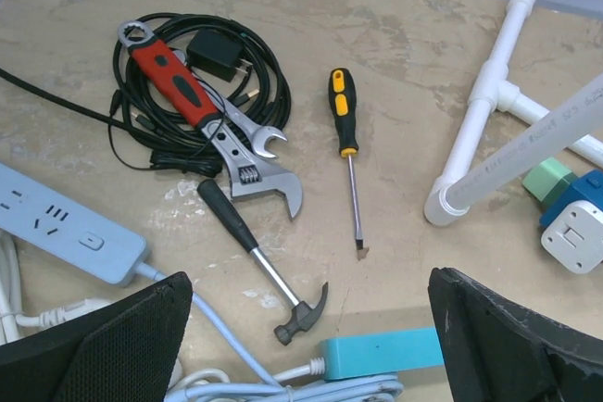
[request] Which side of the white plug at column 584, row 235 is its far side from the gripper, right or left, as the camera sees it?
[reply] Right.
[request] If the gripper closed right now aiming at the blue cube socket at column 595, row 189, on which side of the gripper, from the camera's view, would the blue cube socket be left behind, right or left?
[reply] Right.
